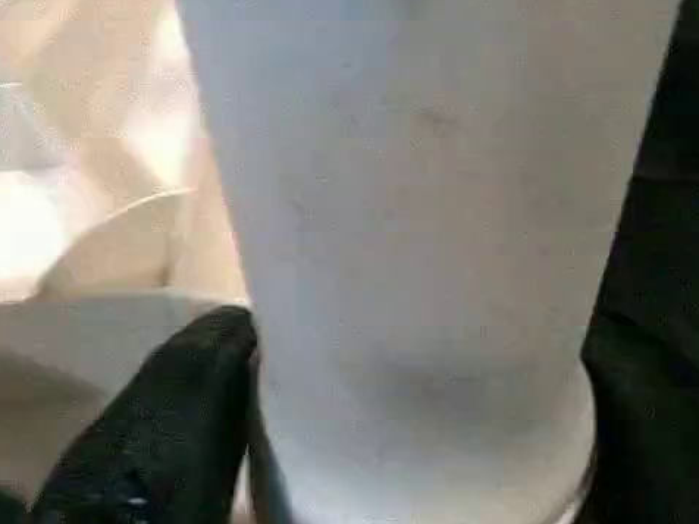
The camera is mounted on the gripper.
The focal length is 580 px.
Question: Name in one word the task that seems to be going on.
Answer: Grasping

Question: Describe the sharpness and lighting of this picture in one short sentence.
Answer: The picture is soft and blurry, with overexposed bright patches on the left.

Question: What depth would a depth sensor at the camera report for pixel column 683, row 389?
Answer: It's about 73mm away.

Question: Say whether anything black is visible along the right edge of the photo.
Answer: Yes, there is something black along the right edge.

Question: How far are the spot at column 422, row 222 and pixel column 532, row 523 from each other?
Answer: Around 51mm.

